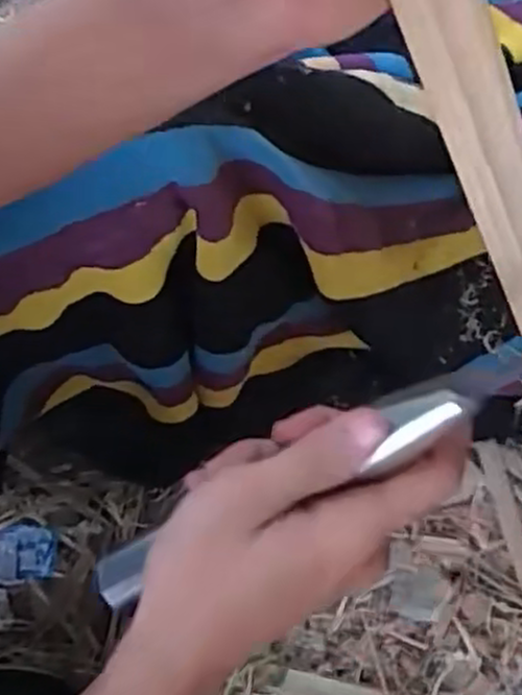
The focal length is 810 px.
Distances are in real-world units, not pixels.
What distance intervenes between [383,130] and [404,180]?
0.093 m

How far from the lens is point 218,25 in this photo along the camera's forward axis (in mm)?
218

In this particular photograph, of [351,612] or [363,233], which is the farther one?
[351,612]

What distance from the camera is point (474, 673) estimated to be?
78.8 centimetres

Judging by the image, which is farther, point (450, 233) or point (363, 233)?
point (450, 233)

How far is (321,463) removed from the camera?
0.269 m

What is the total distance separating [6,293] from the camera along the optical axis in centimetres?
44.4

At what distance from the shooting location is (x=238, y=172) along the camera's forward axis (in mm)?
463

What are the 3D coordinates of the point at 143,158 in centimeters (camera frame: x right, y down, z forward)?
(-5.6, -9.0, 39.4)

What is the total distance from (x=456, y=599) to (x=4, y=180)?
2.115 ft

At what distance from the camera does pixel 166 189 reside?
15.93 inches

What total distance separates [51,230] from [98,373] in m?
0.245

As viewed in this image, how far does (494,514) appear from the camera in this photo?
82.4 centimetres

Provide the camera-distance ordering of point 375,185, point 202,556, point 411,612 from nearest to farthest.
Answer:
point 202,556 < point 375,185 < point 411,612

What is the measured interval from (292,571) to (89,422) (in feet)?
2.007

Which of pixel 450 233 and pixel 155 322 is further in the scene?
pixel 450 233

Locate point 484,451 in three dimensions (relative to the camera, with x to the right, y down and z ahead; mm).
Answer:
(236, 110, 839)

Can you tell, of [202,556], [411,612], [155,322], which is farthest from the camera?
[411,612]

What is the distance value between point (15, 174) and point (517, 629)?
2.257ft

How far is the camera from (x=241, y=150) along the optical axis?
0.446 metres

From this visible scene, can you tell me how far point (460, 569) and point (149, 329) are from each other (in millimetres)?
433

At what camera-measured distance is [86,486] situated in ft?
2.699

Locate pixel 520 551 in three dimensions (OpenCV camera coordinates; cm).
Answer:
(26.9, 21.2, 81.9)
